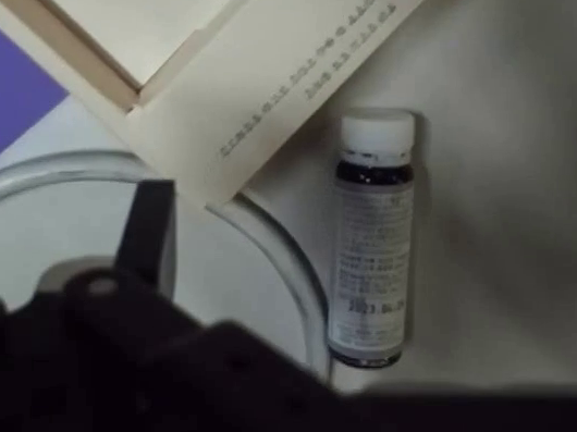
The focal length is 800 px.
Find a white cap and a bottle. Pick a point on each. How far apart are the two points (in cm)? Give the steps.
White cap: at (378, 127), depth ≈ 23.7 cm
Bottle: at (364, 312), depth ≈ 24.4 cm
Offset across the image ≈ 5.7 cm
Depth offset = 24.4 - 23.7 = 0.7 cm
Total distance = √(offset across the image² + depth offset²) = √(5.7² + 0.7²) = 5.7 cm
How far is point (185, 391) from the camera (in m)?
0.088
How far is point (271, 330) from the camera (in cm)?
26.5
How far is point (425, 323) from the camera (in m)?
0.271
